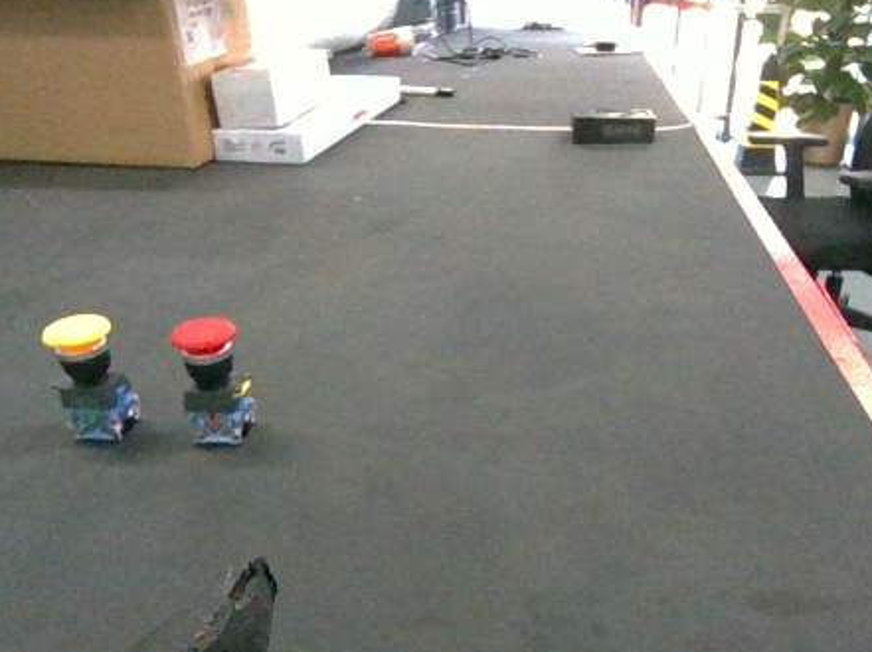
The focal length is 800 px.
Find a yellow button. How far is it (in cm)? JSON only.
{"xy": [80, 332], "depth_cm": 48.6}
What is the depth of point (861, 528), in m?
0.456
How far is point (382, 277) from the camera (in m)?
0.792
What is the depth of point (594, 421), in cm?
55.6
